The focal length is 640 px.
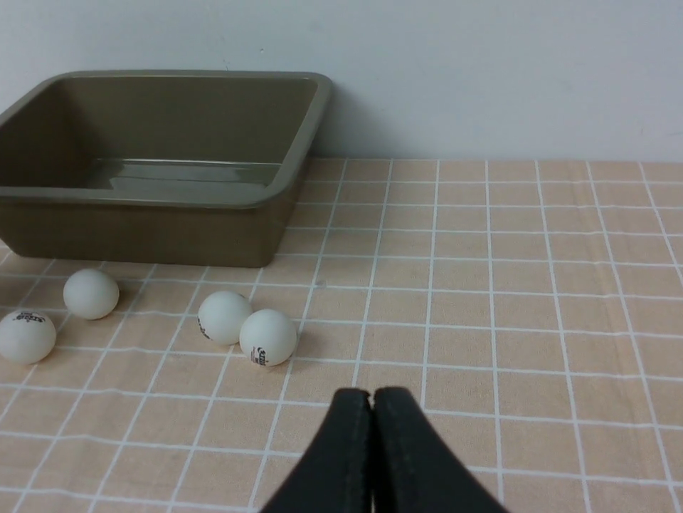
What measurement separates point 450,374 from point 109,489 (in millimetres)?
232

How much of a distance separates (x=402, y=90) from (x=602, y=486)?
399mm

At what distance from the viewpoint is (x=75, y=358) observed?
49.2 centimetres

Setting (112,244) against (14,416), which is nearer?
(14,416)

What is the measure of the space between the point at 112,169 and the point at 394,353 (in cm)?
39.9

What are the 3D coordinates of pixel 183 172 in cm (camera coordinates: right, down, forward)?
(-16.5, -8.7, 68.0)

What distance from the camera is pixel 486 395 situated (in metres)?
0.427

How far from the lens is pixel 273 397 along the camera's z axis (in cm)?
44.4

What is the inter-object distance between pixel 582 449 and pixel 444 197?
11.14 inches

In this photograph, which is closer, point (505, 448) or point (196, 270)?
point (505, 448)

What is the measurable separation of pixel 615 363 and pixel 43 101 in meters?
0.563

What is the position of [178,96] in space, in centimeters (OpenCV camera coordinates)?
(-16.3, -16.0, 65.3)

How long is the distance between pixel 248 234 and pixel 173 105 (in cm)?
22.3

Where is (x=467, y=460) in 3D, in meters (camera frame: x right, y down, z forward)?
(0.077, 0.125, 0.391)

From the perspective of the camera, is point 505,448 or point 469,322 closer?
point 505,448

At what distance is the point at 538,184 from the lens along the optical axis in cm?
61.1

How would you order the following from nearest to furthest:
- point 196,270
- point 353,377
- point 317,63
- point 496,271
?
point 353,377
point 496,271
point 196,270
point 317,63

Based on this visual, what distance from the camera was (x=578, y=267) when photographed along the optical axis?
51.4 cm

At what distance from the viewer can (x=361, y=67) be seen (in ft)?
2.027

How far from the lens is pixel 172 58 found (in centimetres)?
65.2

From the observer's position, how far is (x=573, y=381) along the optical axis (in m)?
0.429

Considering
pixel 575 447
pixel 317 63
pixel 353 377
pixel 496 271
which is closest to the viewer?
pixel 575 447

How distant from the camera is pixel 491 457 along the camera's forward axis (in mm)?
391
